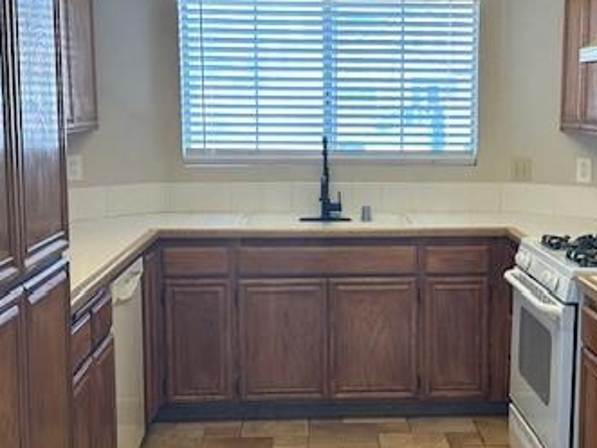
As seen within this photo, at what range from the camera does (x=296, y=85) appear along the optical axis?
4653 millimetres

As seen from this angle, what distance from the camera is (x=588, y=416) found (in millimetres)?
2856

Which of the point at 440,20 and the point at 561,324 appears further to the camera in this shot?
the point at 440,20

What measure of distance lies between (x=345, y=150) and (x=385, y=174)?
242 millimetres

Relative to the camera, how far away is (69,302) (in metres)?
2.51

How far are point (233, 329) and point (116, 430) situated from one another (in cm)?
95

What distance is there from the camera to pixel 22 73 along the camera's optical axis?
206 centimetres

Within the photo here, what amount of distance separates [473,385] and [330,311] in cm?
76

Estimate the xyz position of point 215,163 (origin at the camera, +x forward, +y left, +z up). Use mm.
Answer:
(4695, 426, 314)

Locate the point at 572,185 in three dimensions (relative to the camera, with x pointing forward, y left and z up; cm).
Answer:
(433, -136, 19)

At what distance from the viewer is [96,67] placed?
4508 mm

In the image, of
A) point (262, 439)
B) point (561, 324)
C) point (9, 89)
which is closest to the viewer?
point (9, 89)

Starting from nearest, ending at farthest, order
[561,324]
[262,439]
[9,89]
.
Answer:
[9,89], [561,324], [262,439]

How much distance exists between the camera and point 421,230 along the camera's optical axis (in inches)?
159

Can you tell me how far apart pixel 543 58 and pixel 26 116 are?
9.80 ft

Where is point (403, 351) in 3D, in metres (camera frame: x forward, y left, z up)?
(4.15, -0.49, -0.59)

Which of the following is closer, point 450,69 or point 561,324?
point 561,324

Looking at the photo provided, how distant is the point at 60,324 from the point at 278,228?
1802 millimetres

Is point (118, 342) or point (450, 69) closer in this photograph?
point (118, 342)

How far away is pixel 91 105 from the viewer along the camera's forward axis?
4.32 m

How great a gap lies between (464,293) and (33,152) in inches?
96.3

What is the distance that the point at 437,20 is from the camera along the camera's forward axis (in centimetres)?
458

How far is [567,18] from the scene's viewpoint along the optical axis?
4.10 metres
